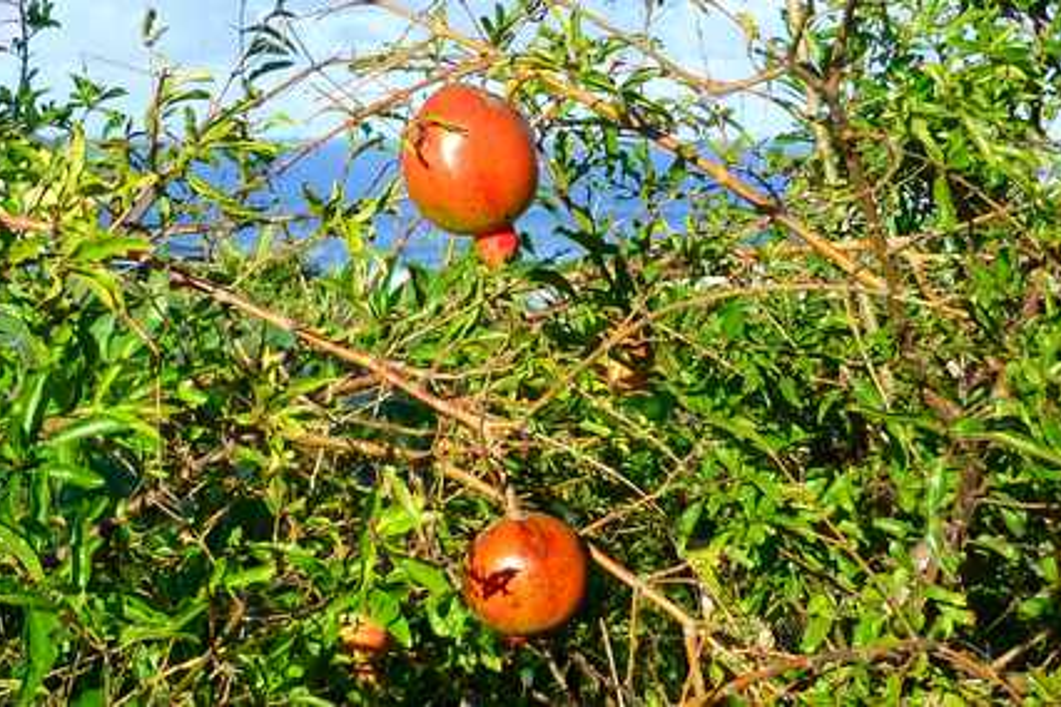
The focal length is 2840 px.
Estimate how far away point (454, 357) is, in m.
1.622
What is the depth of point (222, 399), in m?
1.504
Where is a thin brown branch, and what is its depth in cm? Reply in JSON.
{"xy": [178, 277], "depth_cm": 151.7}
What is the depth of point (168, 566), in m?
1.477
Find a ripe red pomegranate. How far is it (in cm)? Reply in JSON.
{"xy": [469, 160], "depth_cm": 155.2}
